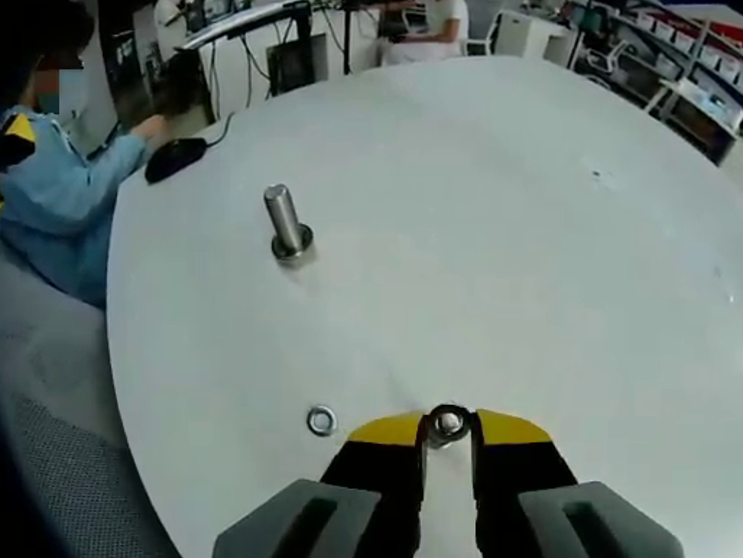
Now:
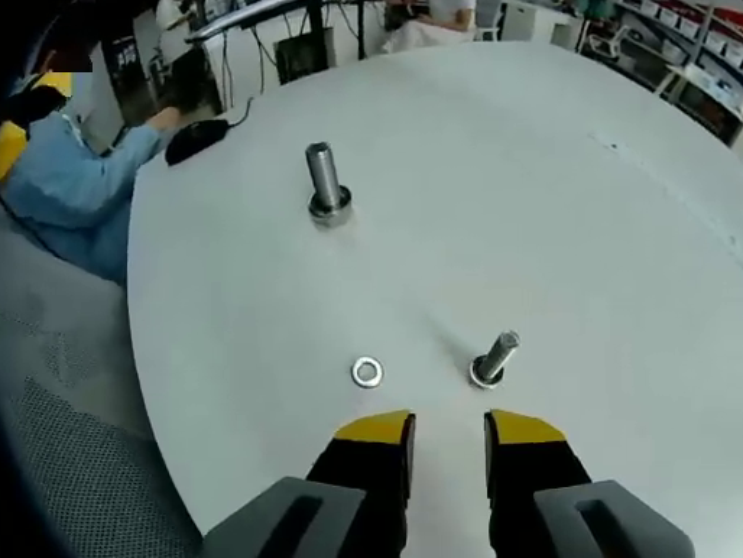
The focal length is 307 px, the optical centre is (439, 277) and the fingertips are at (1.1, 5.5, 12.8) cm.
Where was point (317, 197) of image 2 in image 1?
[279, 238]
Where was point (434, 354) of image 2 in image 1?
[390, 404]
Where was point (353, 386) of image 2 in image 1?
[309, 432]
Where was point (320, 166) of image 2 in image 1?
[279, 210]
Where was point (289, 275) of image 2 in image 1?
[253, 316]
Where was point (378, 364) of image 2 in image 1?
[333, 413]
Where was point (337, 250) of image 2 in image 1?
[299, 292]
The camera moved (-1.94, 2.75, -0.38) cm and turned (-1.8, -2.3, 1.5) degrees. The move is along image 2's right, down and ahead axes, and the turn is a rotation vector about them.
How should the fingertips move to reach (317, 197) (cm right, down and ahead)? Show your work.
Same point in image 1: (279, 238)
Lens distortion: too large to triangulate
Estimated depth ≈ 22.0 cm
Right of the camera ≈ -9.5 cm
Down from the camera ≈ -6.3 cm
From the fingertips = (right, down, depth) − fingertips = (-9.5, -6.3, 22.0) − (1.1, 5.5, 12.8) = (-10.6, -11.8, 9.2) cm
Is that point where the fingertips would close? no
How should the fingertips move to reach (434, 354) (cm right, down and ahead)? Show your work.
Same point in image 1: (390, 404)
Lens distortion: too large to triangulate
Estimated depth ≈ 18.2 cm
Right of the camera = (x − centre x) × depth ÷ focal length = (434 − 439) × 18.2 ÷ 307 = -0.3 cm
Down from the camera = (y − centre y) × depth ÷ focal length = (354 − 277) × 18.2 ÷ 307 = 4.6 cm
From the fingertips = (right, down, depth) − fingertips = (-0.3, 4.6, 18.2) − (1.1, 5.5, 12.8) = (-1.4, -0.9, 5.4) cm
Is that point where the fingertips would close? no
